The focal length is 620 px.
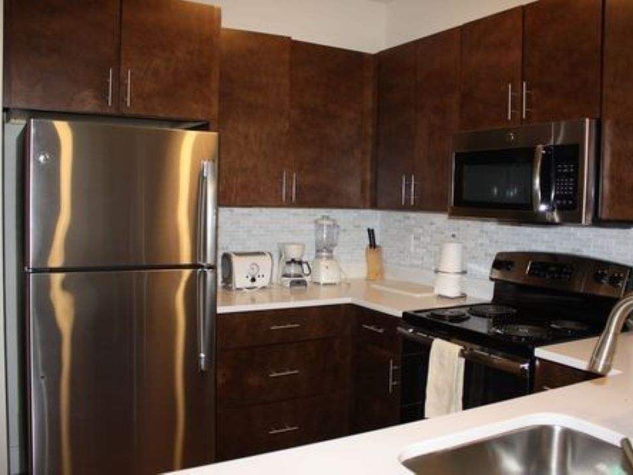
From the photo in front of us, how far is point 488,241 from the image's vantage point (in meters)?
3.21

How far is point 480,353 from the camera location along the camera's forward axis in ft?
7.70

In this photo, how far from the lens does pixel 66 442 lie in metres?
2.47

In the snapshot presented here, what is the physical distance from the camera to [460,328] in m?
2.48

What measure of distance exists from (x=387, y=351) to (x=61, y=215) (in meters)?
1.57

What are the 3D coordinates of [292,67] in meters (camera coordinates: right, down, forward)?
(-0.13, -0.92, 3.34)

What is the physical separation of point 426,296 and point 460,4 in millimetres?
1587

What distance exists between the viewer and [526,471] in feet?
4.62

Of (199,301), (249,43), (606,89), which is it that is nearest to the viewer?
(606,89)

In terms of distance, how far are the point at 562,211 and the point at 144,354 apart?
180 cm

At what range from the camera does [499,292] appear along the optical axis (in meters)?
3.02

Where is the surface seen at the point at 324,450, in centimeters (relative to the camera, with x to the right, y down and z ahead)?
(2, 43, 123)

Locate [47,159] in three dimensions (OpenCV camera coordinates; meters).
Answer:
(-1.03, -0.30, 2.40)

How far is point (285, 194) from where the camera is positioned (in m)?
3.34

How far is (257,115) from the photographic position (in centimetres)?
323

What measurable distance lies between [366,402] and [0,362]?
1.68 m

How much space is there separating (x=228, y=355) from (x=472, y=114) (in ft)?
5.29

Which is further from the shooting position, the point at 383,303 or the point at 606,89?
the point at 383,303

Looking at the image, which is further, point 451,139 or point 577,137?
point 451,139

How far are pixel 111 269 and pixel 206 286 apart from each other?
0.40m

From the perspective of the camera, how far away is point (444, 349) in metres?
2.50

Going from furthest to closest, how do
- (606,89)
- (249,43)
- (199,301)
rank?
(249,43) > (199,301) > (606,89)

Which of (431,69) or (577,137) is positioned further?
(431,69)
